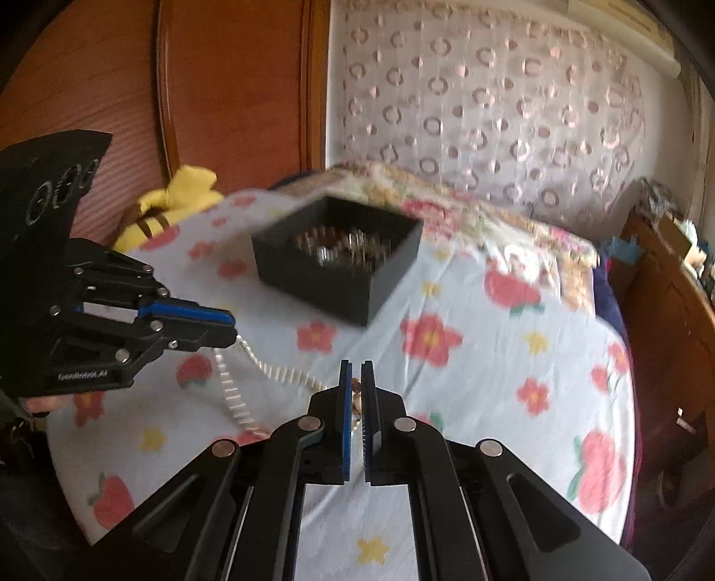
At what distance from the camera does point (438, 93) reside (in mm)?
1439

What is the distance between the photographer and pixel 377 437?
76mm

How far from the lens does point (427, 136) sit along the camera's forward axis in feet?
5.531

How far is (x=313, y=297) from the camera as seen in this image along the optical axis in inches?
9.60

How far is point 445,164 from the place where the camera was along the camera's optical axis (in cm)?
176.2

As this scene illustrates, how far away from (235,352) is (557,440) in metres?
0.276

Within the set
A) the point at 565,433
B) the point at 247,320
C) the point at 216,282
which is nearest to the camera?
the point at 565,433

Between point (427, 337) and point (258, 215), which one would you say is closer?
point (427, 337)

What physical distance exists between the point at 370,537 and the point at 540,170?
2074 mm

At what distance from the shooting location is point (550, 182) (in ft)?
4.632

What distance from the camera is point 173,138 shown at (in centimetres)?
61.5

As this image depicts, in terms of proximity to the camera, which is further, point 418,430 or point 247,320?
point 247,320

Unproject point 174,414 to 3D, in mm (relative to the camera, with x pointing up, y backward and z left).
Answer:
(-86, -164, 138)

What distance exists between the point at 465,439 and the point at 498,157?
1966 millimetres

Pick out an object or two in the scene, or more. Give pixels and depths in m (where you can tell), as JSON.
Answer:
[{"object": "black box", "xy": [338, 262]}, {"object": "flowered bedsheet", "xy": [492, 380], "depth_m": 0.200}, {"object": "pearl necklace", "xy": [268, 369]}, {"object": "wooden headboard", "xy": [233, 98], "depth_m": 0.731}, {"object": "yellow soft toy", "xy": [174, 201], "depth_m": 0.584}]

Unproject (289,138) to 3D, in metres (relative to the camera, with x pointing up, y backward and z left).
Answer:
(0.758, -1.092, 0.311)

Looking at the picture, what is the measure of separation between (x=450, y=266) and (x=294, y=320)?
0.190m

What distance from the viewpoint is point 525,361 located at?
0.213 metres
